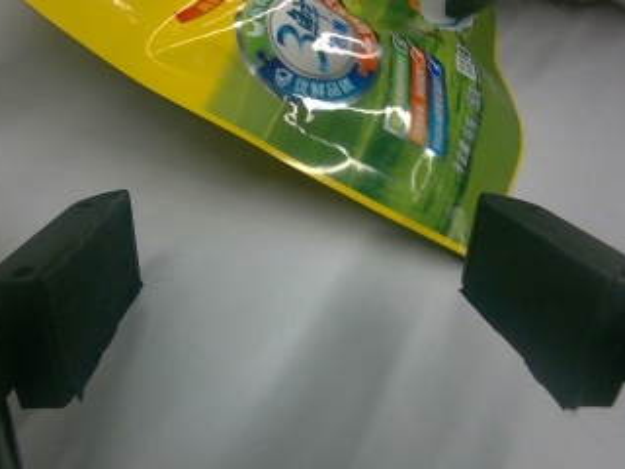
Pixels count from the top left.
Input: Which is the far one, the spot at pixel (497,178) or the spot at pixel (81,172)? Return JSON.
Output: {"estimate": "spot at pixel (497,178)"}
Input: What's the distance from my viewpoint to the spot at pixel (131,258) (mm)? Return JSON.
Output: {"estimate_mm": 91}
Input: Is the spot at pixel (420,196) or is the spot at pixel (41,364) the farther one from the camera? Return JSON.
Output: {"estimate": "spot at pixel (420,196)"}
